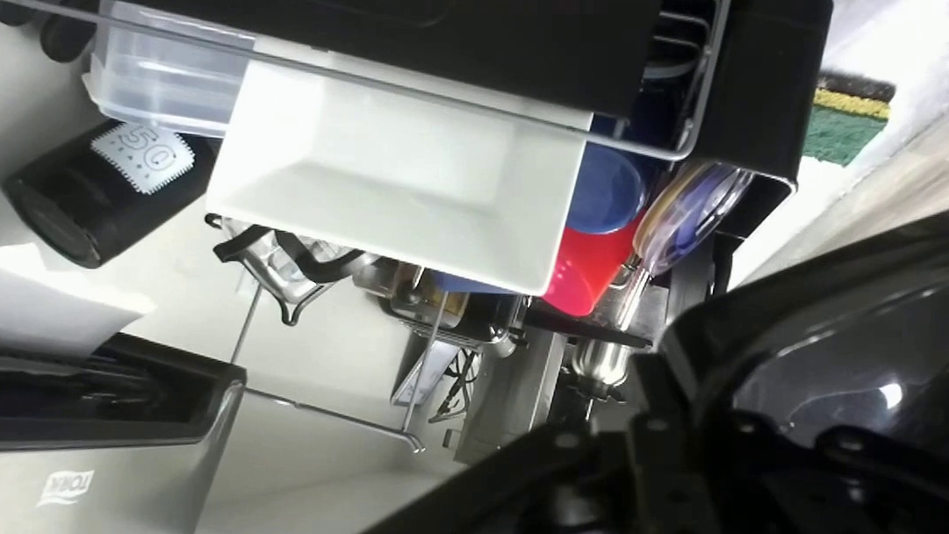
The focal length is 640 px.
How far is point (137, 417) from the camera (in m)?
0.324
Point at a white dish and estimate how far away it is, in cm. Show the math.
Pixel: (401, 167)
Endpoints: (228, 129), (567, 217)
Size in the image = √((567 - 228)² + (217 - 129)²) = 350 px
Physical size ≈ 18.1 cm
Depth = focal length × physical size / size in the image = 640 × 18.1 / 350 = 33.1 cm
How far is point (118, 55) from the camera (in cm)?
35.1
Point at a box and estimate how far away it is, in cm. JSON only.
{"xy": [919, 350], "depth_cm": 17.6}
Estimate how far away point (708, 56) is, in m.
0.328
